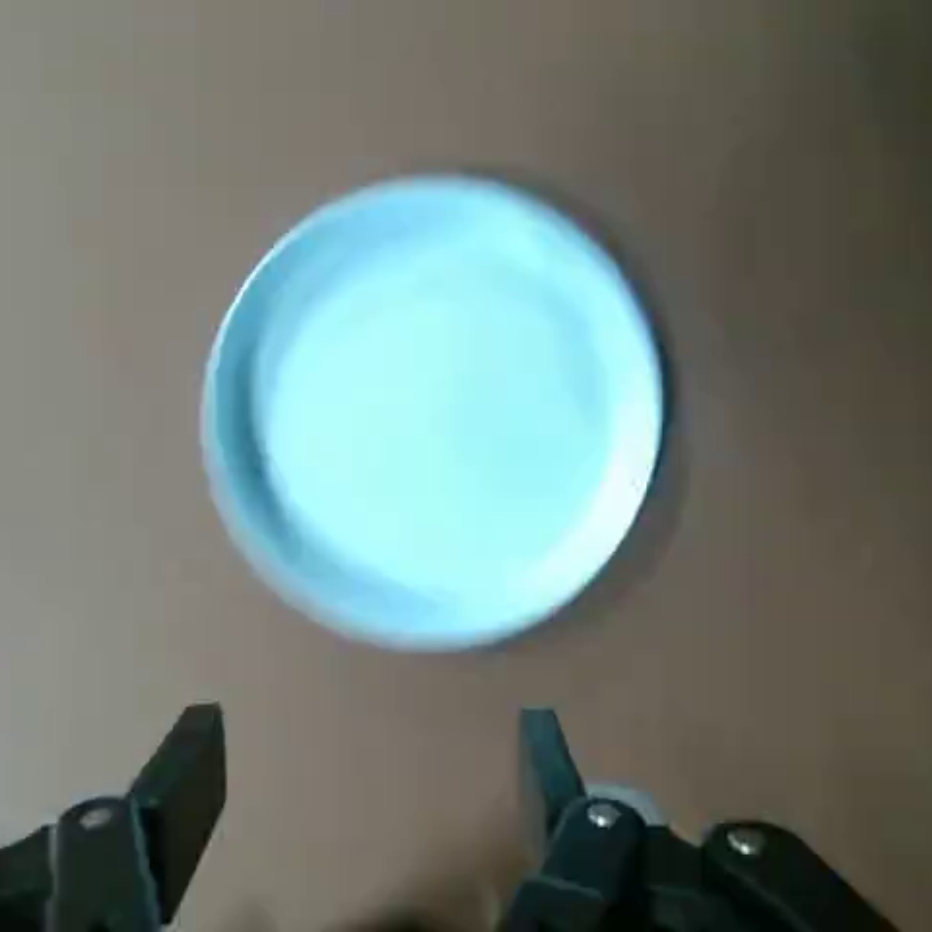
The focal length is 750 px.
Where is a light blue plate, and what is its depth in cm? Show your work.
Position in the image: (433, 408)
Edge pixels: (298, 603), (569, 219)
Size in pixels = √((569 − 298)² + (603 − 219)²) = 470 px
Real size ≈ 19.7 cm
Distance = focal length × real size / size in pixels = 750 × 19.7 / 470 = 31.4 cm
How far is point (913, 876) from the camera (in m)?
0.358
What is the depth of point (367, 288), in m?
0.314
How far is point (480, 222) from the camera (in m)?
0.314
